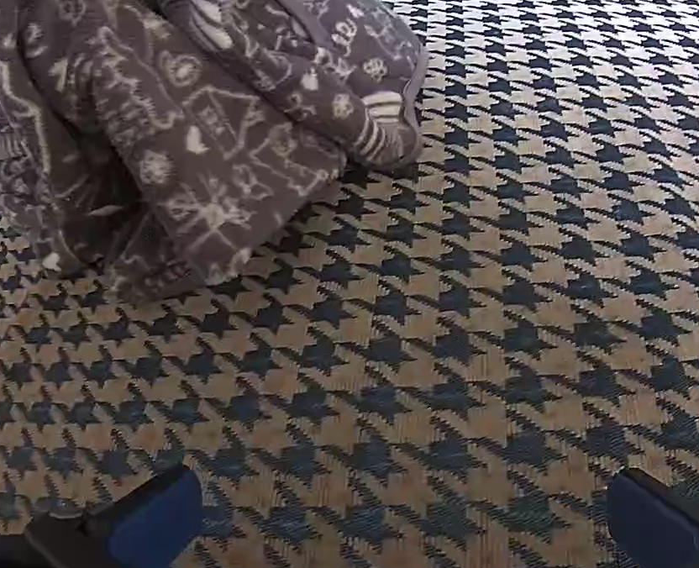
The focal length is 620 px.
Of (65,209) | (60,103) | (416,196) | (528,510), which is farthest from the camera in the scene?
(416,196)

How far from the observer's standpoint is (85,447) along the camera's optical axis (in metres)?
0.222

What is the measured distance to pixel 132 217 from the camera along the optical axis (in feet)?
0.782

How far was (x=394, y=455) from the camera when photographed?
19.2cm

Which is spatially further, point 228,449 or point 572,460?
point 228,449

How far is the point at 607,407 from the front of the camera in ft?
0.606

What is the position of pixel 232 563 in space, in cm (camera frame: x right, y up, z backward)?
(-3.7, -8.4, -17.6)

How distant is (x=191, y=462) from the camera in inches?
8.13

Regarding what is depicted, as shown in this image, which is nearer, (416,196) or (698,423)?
(698,423)

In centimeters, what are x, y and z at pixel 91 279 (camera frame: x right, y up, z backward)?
(-12.9, 0.4, -29.5)

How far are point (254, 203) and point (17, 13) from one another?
4.41 inches

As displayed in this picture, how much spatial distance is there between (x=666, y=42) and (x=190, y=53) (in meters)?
0.293

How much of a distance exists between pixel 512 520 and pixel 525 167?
0.571ft

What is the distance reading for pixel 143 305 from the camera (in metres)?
0.271

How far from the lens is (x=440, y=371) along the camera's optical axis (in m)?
0.210

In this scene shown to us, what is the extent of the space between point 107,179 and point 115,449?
0.101 meters

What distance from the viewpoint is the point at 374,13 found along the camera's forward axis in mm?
325

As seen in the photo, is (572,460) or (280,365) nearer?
(572,460)

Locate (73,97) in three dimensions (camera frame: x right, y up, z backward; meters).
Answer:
(-0.094, 0.064, -0.192)

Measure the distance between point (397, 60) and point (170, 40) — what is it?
144 mm

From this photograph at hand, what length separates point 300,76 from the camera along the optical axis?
24.8cm

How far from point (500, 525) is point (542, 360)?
61 millimetres

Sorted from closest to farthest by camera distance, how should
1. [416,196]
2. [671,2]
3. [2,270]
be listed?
[416,196], [2,270], [671,2]
